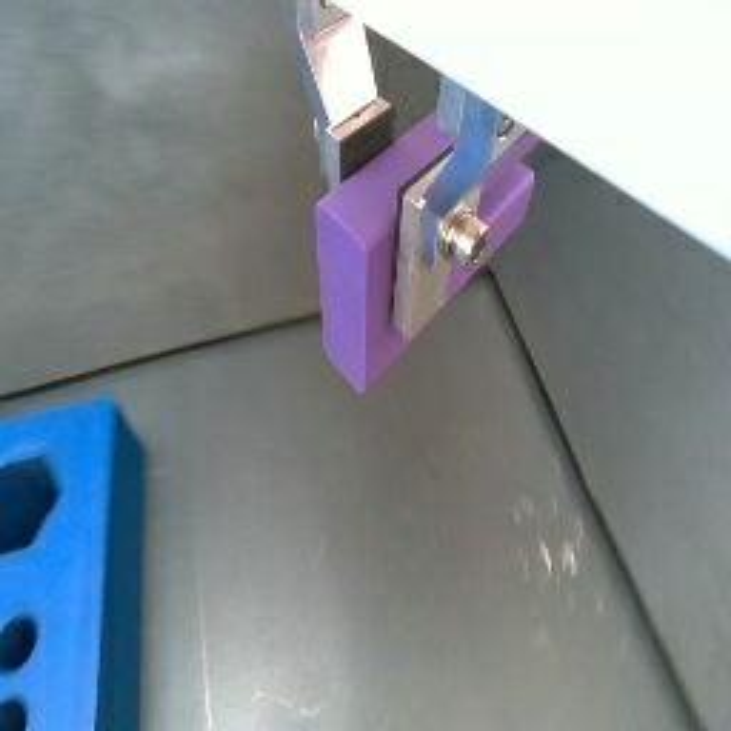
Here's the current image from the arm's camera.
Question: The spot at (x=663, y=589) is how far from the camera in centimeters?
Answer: About 25.1 cm.

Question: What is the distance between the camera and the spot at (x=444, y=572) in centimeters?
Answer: About 27.1 cm.

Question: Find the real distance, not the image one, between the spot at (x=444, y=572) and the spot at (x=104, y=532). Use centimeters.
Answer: About 19.0 cm.

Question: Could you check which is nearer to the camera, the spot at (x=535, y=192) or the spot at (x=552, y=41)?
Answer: The spot at (x=552, y=41).

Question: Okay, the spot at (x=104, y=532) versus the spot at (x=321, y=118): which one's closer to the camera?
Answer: The spot at (x=321, y=118).

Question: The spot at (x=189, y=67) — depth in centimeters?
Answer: About 29.6 cm.

